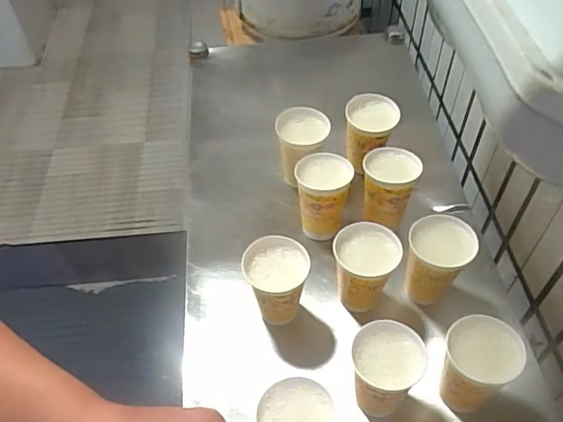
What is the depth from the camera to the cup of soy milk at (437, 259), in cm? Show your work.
Opposite edges: (430, 214), (430, 305)
Real span across the line of sight ≈ 11.4 cm
Span in pixels = 305 - 214 = 91 px
Focal length ≈ 500 px
Depth = focal length * real span / span in pixels = 500 * 11.4 / 91 = 62.6 cm
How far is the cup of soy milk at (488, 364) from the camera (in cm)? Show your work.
Opposite edges: (472, 314), (472, 413)
Real span across the line of sight ≈ 10.8 cm
Span in pixels = 413 - 314 = 99 px
Depth = focal length * real span / span in pixels = 500 * 10.8 / 99 = 54.5 cm
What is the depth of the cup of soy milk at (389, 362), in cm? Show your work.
Opposite edges: (385, 319), (385, 417)
Real span across the line of sight ≈ 10.7 cm
Span in pixels = 417 - 319 = 98 px
Depth = focal length * real span / span in pixels = 500 * 10.7 / 98 = 54.6 cm
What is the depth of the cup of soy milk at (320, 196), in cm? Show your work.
Opposite edges: (331, 152), (306, 237)
Real span across the line of sight ≈ 12.3 cm
Span in pixels = sqrt((331 - 306)^2 + (237 - 152)^2) = 89 px
Depth = focal length * real span / span in pixels = 500 * 12.3 / 89 = 69.1 cm
